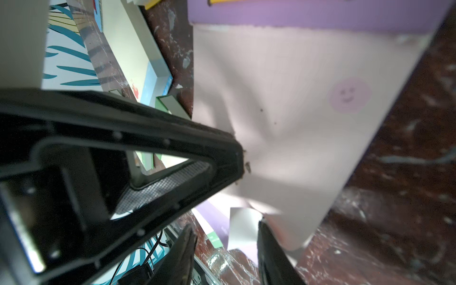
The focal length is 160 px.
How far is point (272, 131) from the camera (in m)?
0.073
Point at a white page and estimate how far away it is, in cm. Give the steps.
Pixel: (277, 70)
Endpoints: (301, 246), (312, 30)
Size in pixels = sqrt((312 - 301)^2 + (246 - 30)^2) = 216 px
Physical size: about 9.1 cm
Distance from the camera = focal length * physical size / size in pixels = 160 * 9.1 / 216 = 6.7 cm
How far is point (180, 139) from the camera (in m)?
0.061
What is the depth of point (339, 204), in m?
0.080
